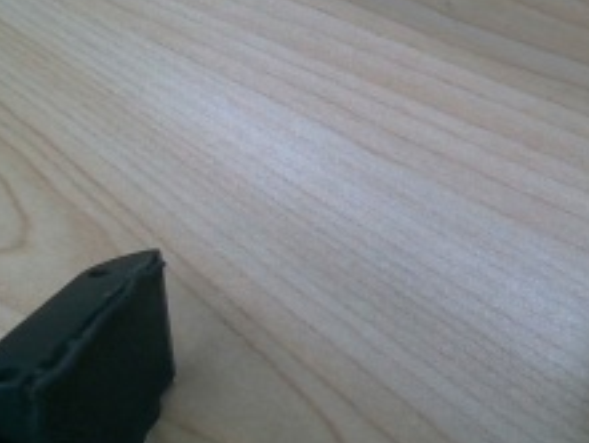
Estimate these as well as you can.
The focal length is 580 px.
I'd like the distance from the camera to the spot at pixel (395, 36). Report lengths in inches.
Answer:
6.6
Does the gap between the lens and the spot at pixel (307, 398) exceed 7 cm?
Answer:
Yes
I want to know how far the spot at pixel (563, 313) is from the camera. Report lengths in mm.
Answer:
125
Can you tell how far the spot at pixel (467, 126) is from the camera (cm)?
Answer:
15.1
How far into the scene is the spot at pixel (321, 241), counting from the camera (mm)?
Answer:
140
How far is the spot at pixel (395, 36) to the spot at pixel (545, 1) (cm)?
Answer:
4.9
